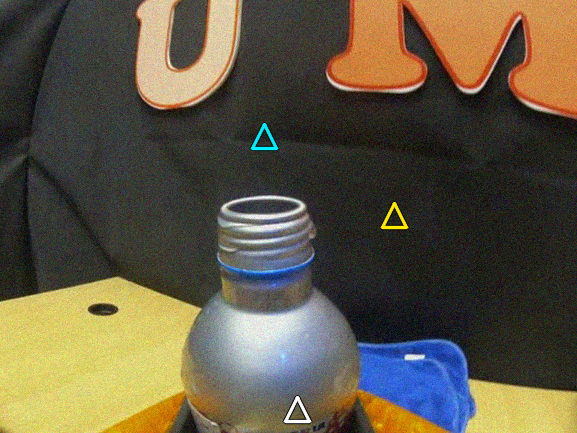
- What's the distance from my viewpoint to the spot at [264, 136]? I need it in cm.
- 44.3 centimeters
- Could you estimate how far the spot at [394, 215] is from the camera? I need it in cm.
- 40.7 centimeters
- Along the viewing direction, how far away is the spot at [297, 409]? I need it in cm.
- 8.4 centimeters
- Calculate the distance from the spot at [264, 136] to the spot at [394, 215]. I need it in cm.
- 19.9 centimeters
